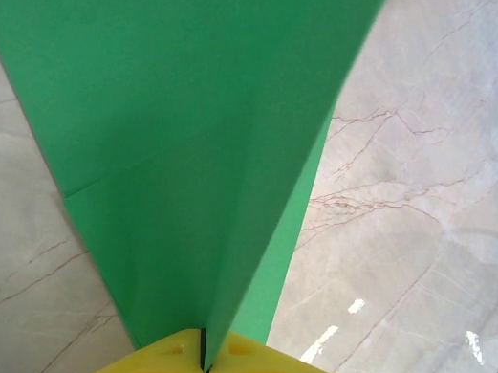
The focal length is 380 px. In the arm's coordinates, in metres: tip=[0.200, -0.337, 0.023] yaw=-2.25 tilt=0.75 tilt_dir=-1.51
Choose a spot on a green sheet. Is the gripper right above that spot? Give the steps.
Green sheet: pixel (176, 98)
Going straight down, the gripper lands at: (191, 344)
Gap right in the image ≈ -0.007 m
Gap up in the image ≈ 0.063 m
Image right, in the arm's axes = (cos(yaw), sin(yaw)) = (cos(-2.25), sin(-2.25)) = (-0.628, -0.778)
Image up, in the arm's axes = (-sin(yaw), cos(yaw)) = (0.778, -0.628)
Move = gap right × image right + gap up × image up = -0.007 × (-0.628, -0.778) + 0.063 × (0.778, -0.628) = (0.053, -0.034) m
Goal = tip + move = (0.200, -0.337) + (0.053, -0.034) = (0.253, -0.371) m
Length of the move = √(0.053² + (-0.034)²) = 0.063 m
Lined up (within 0.02 m)? 0.063 ≥ 0.02, so no
